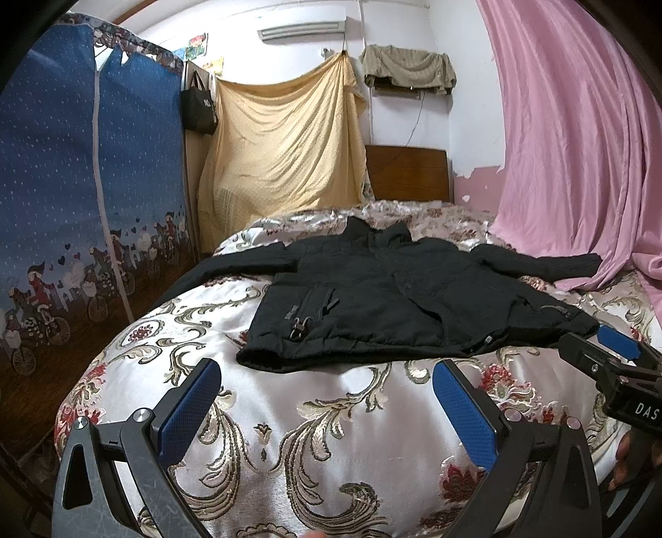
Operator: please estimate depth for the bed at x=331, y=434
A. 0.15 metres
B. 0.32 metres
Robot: A
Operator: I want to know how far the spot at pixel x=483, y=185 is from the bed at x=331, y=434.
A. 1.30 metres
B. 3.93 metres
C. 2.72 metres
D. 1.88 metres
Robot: D
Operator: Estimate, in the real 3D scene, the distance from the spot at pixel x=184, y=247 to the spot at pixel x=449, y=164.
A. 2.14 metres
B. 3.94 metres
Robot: A
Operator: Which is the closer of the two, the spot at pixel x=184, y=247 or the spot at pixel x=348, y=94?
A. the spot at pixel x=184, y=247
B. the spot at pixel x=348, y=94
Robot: A
